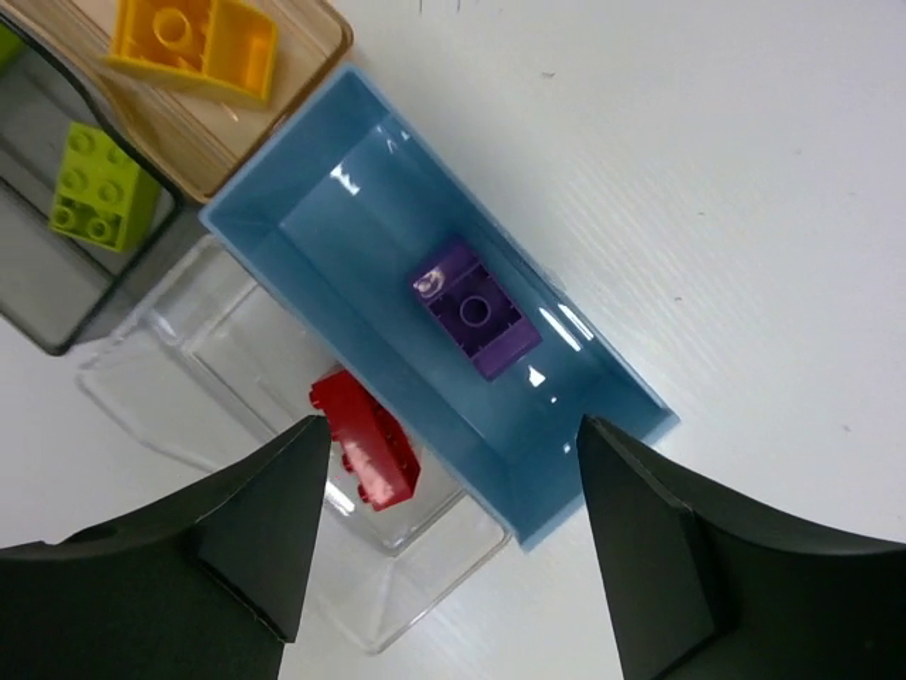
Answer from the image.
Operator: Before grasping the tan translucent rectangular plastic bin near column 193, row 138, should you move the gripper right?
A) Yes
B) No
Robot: B
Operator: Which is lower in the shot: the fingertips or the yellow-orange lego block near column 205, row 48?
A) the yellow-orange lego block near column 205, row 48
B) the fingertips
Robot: B
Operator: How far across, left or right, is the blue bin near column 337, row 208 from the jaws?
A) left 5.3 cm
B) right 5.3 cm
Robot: A
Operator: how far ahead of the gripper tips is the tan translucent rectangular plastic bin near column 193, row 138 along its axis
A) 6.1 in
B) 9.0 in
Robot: A
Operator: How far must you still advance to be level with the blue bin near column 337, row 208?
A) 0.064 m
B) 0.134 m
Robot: B
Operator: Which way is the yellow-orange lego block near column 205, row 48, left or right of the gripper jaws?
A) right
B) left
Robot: B
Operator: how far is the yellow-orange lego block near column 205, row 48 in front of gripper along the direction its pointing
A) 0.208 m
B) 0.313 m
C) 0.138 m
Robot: C
